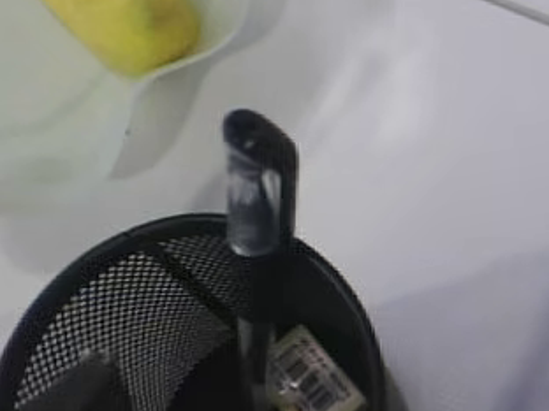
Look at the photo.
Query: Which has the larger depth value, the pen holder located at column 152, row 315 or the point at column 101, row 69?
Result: the point at column 101, row 69
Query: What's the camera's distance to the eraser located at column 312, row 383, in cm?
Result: 26.2 centimetres
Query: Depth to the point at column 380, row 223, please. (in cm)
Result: 29.1 centimetres
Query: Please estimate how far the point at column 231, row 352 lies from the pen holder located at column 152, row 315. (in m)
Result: 0.054 metres
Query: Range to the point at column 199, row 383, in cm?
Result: 27.7 centimetres
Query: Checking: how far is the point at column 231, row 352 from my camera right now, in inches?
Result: 11.0 inches
